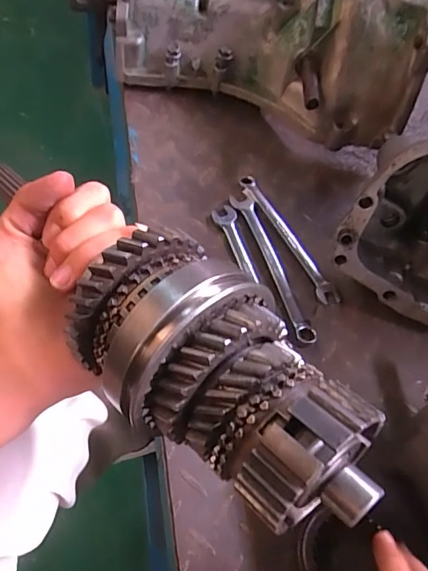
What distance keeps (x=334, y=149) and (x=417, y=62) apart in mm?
94

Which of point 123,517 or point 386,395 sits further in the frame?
point 123,517

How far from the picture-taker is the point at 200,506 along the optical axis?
319 mm

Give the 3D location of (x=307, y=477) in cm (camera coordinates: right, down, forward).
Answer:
(2.9, 6.1, 14.3)

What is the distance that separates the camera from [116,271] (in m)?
0.187

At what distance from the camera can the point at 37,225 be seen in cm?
24.2

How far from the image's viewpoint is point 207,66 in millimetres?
529

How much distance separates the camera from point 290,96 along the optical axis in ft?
1.708

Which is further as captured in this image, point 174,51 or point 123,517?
point 123,517

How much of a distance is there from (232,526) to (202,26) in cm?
47.5

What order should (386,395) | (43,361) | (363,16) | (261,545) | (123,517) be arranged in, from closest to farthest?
(43,361) < (261,545) < (386,395) < (363,16) < (123,517)

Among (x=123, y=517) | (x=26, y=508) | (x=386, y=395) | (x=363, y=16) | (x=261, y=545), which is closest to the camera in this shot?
(x=26, y=508)

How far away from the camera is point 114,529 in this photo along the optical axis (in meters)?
0.846

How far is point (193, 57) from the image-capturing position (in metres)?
0.527

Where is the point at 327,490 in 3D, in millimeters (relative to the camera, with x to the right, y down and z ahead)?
(38, 72, 159)

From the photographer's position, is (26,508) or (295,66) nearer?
(26,508)

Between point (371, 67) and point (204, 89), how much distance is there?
16.8 cm

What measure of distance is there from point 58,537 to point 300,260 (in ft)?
2.461

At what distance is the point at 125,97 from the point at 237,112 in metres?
0.124

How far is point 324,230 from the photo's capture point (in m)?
0.471

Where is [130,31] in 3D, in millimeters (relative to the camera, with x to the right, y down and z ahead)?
(-91, -257, 505)

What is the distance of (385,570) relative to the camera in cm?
23.2

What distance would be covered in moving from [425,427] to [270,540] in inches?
5.03
